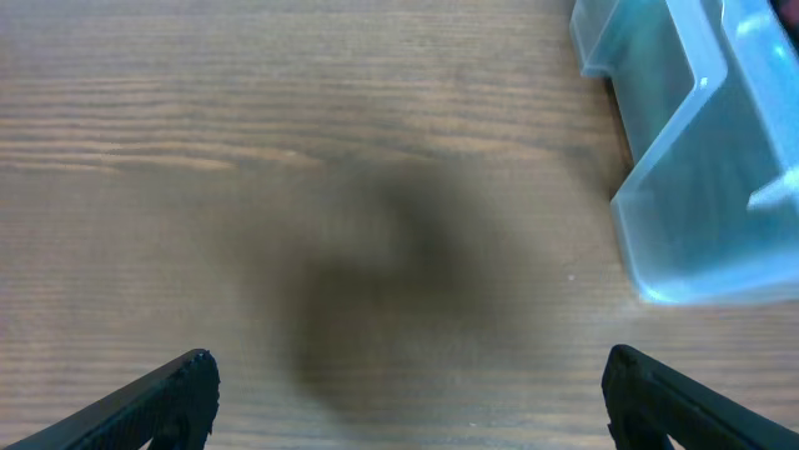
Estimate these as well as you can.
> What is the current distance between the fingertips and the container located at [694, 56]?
19.2 cm.
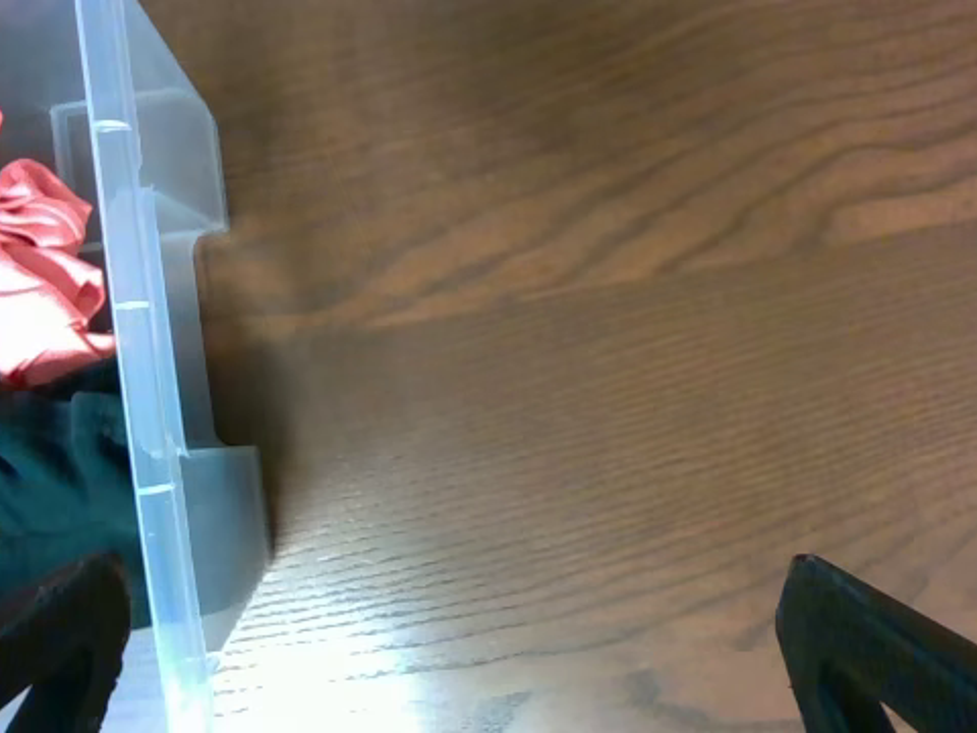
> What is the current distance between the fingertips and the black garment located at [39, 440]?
20.2 cm.
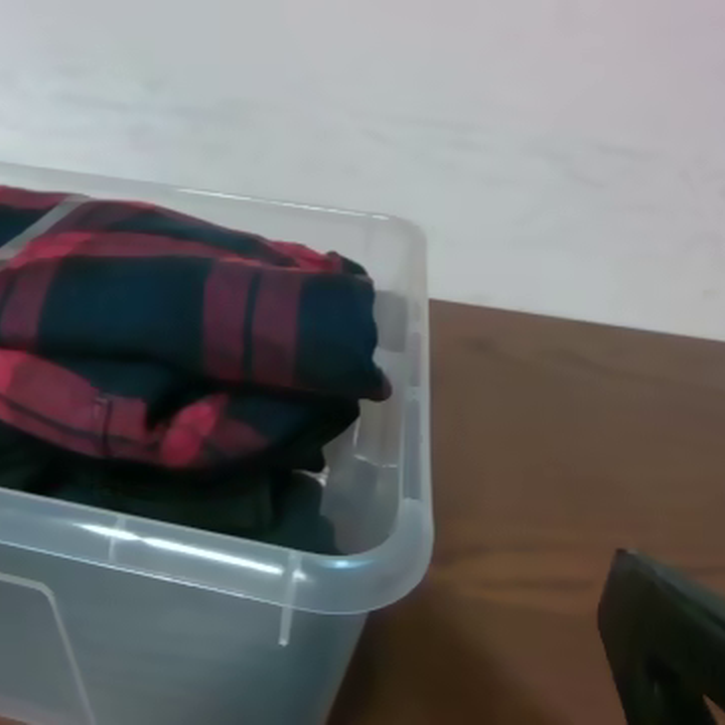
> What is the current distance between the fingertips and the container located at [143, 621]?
11.3 cm.
